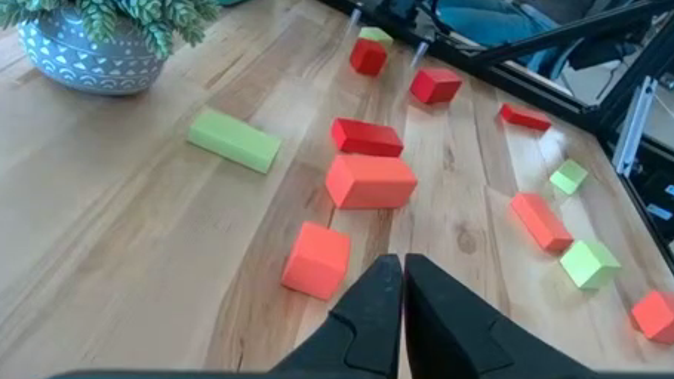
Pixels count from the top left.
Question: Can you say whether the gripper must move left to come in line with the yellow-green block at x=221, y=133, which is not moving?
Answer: Yes.

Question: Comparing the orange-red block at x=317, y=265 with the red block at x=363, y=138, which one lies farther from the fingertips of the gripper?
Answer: The red block.

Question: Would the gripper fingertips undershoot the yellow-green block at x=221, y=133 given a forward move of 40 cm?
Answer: No.

